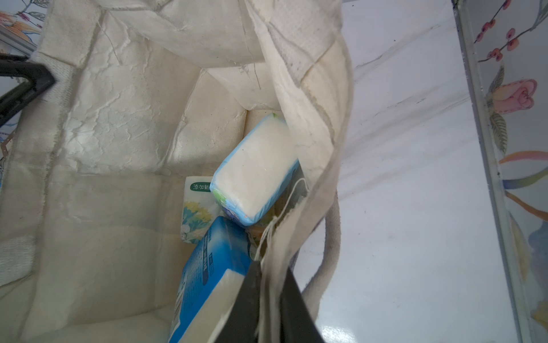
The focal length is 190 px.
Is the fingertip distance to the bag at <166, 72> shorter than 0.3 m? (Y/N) Y
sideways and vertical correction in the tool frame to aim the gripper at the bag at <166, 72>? 0.107 m left and 0.079 m up
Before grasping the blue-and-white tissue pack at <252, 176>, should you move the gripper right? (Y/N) N
